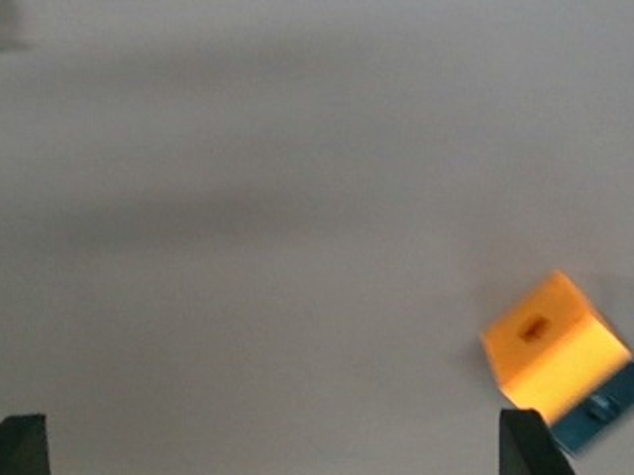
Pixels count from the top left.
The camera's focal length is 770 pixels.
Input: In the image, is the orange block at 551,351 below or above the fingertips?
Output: The orange block at 551,351 appears above the fingertips in the image.
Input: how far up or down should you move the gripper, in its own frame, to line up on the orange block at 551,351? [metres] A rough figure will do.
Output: It's 0.10 m down.
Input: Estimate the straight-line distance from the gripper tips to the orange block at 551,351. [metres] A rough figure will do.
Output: 0.33 m in a straight line.
